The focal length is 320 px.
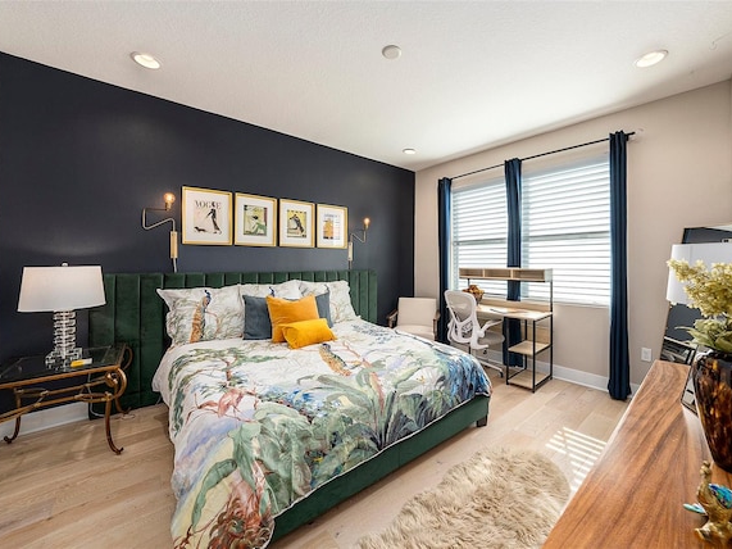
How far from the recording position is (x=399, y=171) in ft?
15.7

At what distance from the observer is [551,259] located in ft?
11.2

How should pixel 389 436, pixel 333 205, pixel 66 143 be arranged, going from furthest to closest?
pixel 333 205
pixel 66 143
pixel 389 436

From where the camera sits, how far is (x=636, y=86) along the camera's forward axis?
2.48 meters

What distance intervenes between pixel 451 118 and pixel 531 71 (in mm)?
897

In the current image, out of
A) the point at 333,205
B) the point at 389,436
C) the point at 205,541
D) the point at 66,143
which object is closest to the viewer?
the point at 205,541

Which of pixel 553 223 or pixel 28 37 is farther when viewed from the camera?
pixel 553 223

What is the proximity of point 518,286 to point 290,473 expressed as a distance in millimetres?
3172

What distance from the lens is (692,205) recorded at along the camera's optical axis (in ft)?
8.28

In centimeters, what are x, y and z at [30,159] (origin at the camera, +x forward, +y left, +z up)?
(247, 246, 85)

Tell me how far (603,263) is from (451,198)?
2041 millimetres

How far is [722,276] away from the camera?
0.82 m

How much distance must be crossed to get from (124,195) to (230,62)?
1.44 meters

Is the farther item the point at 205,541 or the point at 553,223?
the point at 553,223

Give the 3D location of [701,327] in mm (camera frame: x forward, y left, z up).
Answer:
(908, -1011, -159)

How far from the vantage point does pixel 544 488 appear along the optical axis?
1.79 meters

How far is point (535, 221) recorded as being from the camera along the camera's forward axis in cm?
354

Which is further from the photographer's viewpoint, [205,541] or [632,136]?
[632,136]

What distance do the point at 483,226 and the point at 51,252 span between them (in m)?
4.25

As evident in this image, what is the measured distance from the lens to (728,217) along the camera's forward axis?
234 cm

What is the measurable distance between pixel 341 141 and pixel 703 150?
337 cm

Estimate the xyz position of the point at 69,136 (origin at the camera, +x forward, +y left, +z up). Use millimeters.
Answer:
(2596, 2288, 1073)

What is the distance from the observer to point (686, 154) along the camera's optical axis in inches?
100
